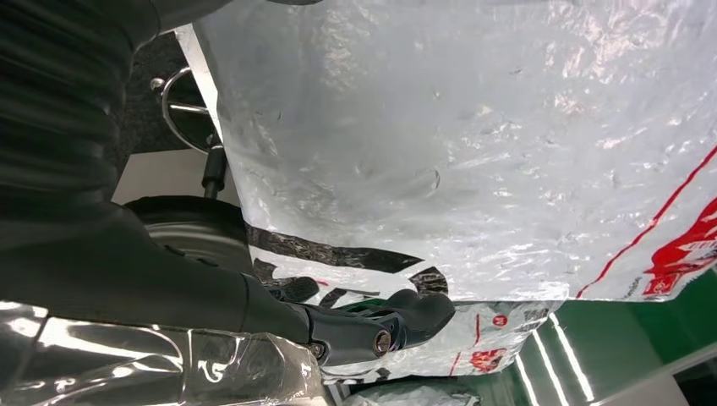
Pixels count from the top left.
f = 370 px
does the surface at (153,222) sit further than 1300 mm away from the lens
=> nope
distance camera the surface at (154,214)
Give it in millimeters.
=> ~603 mm
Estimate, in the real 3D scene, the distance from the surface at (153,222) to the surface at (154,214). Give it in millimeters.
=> ~14 mm
